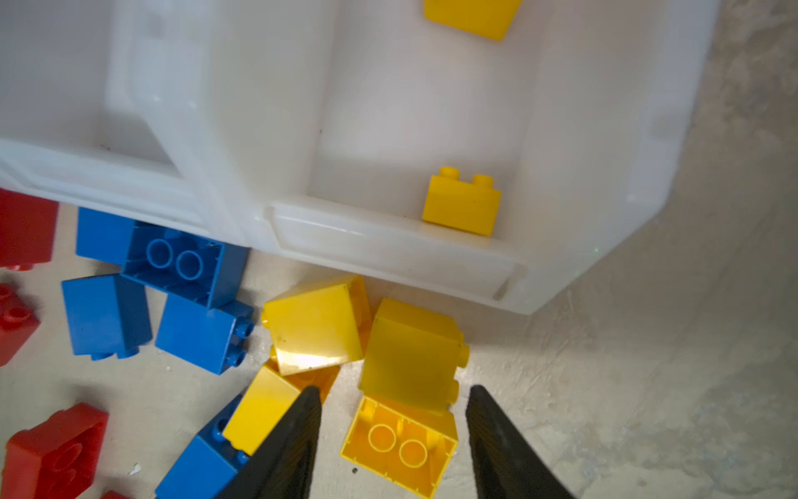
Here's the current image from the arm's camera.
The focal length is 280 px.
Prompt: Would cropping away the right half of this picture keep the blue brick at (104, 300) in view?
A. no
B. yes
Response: B

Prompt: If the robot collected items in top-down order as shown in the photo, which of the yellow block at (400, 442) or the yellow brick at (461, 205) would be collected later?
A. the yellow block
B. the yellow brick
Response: A

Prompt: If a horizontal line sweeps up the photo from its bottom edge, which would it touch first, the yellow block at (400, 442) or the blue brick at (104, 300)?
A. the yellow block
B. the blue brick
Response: A

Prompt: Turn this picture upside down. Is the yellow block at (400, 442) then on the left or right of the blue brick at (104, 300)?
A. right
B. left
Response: B

